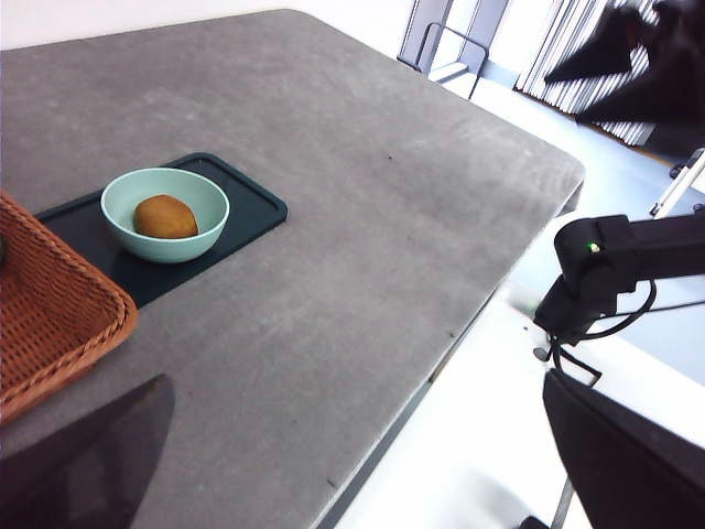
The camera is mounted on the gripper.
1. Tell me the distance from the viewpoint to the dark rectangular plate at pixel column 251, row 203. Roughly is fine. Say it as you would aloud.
sixty-four centimetres
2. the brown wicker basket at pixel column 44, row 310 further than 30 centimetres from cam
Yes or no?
yes
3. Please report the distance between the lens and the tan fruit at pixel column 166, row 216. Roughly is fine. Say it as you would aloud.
fifty-one centimetres
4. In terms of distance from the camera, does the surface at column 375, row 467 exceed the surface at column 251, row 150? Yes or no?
no
